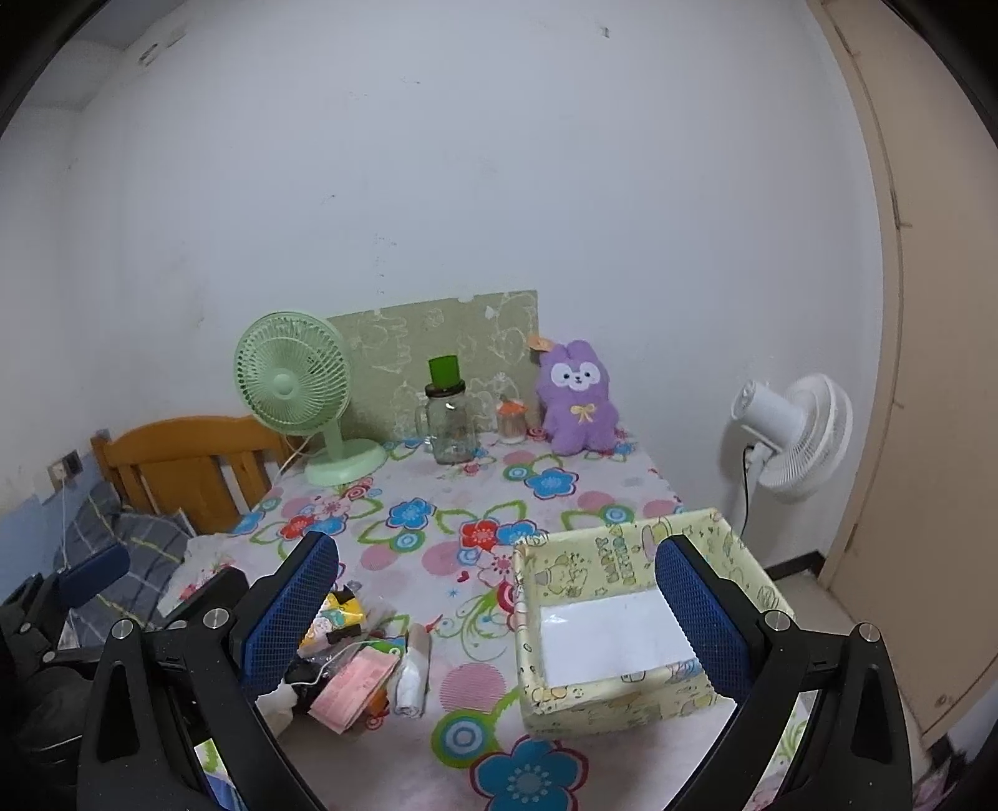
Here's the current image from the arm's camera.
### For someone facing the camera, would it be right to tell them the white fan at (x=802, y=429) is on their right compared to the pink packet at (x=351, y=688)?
No.

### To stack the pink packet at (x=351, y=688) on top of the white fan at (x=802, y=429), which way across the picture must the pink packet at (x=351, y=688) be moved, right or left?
Right.

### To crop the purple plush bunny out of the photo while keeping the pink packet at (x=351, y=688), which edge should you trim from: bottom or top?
Top.

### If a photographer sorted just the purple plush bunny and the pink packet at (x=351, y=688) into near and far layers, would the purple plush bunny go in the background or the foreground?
The background.

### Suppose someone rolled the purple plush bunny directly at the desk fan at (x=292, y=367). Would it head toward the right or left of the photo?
Left.

